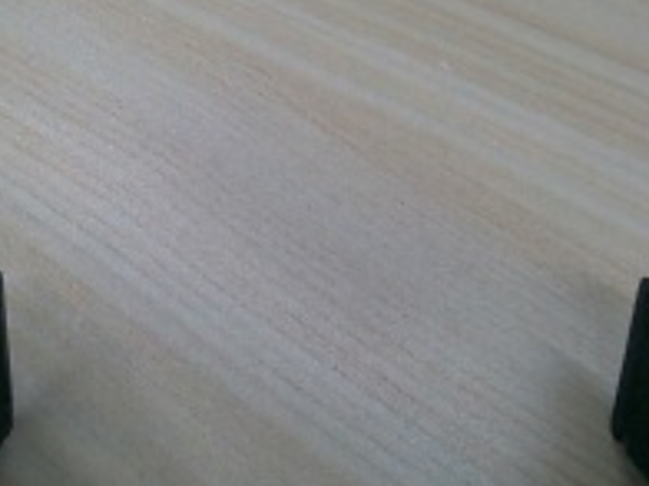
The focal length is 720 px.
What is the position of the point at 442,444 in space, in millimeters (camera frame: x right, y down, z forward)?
(16, 28, 103)

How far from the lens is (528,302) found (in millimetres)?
115

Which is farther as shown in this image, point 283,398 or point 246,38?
point 246,38

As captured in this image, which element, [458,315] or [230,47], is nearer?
[458,315]

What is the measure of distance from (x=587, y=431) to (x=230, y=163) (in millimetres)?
69

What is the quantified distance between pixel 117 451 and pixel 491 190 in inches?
2.88

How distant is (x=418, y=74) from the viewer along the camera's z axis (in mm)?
135

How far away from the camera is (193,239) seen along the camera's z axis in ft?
0.376

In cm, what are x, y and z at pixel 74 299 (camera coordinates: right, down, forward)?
(-3.9, 0.9, 10.8)

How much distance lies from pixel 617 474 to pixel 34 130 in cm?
10.6

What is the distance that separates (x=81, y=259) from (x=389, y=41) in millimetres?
71

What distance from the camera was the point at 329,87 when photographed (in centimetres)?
13.2

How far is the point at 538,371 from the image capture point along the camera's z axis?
0.360 ft

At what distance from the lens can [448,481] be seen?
0.331ft

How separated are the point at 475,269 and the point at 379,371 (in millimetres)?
24

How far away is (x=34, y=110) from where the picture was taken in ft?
0.405

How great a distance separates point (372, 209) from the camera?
0.395 feet

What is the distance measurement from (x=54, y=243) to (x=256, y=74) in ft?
0.158

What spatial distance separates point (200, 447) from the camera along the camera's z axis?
99 mm

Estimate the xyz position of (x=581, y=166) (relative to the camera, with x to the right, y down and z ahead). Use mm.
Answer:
(43, -13, 128)
